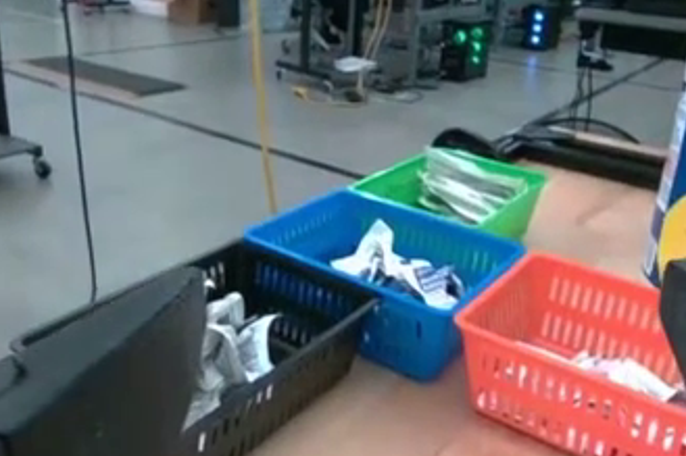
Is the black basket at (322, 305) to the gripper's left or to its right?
left

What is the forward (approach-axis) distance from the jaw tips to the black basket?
about 25.1 cm

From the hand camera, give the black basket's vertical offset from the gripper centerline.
down: 15.6 cm

